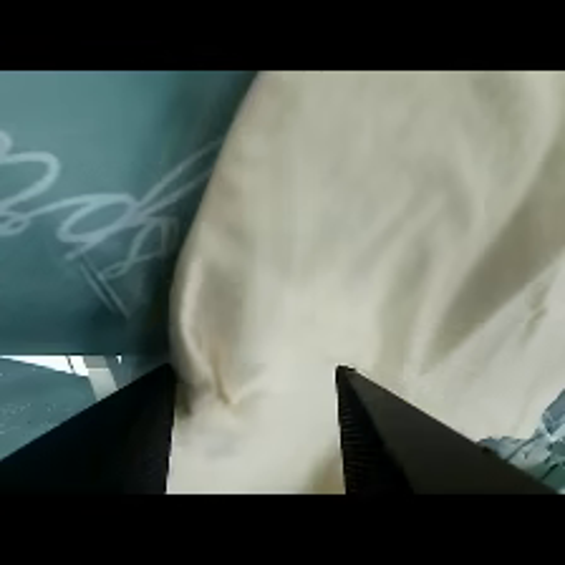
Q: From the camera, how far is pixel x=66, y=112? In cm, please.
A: Roughly 12 centimetres
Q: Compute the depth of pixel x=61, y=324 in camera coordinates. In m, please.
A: Roughly 0.15 metres
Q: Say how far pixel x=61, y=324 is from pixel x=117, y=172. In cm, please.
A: Roughly 4 centimetres
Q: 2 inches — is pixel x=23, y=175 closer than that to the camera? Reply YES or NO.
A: NO
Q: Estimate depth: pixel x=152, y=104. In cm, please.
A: Roughly 13 centimetres
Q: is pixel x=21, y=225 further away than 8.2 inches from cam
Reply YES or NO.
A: NO
